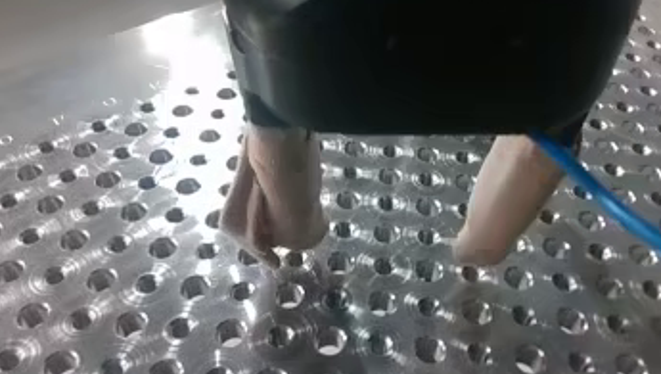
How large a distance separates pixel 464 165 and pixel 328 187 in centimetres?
5.3

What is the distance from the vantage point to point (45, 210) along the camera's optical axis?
0.20 m

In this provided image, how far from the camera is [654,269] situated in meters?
0.18

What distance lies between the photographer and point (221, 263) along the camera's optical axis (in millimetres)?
186

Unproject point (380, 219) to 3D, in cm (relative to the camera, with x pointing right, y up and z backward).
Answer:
(1.7, -1.1, -19.9)

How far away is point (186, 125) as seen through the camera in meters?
0.23

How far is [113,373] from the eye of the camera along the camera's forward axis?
16.0 centimetres

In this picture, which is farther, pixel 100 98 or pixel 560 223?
pixel 100 98

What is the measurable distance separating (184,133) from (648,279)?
0.17 m

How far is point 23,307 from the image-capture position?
17.4 centimetres

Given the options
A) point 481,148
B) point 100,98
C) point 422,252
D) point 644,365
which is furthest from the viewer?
point 100,98

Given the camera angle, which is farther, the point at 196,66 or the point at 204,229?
the point at 196,66

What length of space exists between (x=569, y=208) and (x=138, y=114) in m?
0.17

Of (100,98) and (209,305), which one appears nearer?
(209,305)

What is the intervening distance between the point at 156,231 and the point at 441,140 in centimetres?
11.1

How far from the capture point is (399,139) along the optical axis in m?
0.23

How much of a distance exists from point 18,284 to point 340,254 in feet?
0.32

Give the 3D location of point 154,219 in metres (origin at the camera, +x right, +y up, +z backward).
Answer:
(-0.059, -0.011, -0.200)

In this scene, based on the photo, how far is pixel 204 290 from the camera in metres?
0.18

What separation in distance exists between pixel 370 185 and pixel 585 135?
94 mm

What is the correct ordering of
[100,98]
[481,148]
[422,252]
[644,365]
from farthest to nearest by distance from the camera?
[100,98]
[481,148]
[422,252]
[644,365]

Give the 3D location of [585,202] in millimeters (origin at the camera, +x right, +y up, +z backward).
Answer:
(92, -6, -206)

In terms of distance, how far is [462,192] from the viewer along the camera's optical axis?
0.685 feet
